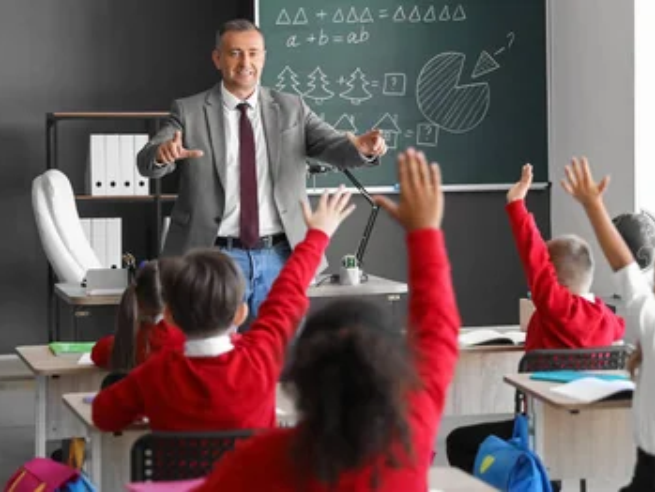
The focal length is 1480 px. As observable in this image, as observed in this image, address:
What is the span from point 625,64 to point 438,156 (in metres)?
1.38

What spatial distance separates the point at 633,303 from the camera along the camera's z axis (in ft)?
11.1

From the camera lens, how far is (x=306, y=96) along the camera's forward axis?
7961 mm

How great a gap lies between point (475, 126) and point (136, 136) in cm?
185

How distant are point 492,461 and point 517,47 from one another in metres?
4.36

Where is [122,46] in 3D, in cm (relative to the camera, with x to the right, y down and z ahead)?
(-117, -115, 860)

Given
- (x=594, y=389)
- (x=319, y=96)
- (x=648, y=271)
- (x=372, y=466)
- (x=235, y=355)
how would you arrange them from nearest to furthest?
(x=372, y=466) < (x=235, y=355) < (x=594, y=389) < (x=648, y=271) < (x=319, y=96)

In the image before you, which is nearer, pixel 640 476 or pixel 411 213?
pixel 411 213

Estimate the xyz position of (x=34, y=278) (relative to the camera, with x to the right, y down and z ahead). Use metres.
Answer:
(-1.66, 0.19, 8.55)

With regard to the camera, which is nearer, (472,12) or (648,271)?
(648,271)

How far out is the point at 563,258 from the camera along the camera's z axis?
4.51m

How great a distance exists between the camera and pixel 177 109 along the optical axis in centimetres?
499

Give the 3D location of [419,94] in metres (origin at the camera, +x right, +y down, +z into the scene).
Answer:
(0.50, -0.83, 8.07)

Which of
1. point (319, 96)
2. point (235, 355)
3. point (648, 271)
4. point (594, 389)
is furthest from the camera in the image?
point (319, 96)

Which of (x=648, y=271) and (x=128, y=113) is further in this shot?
(x=128, y=113)

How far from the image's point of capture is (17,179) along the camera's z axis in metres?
8.51

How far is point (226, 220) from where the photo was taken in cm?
489

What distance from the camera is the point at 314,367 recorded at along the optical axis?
75.2 inches

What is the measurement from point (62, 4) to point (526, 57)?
2648mm

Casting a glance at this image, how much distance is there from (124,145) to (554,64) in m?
2.39

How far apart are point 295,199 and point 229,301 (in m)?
1.83

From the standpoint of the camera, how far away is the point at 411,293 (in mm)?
2317

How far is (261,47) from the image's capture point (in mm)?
4883
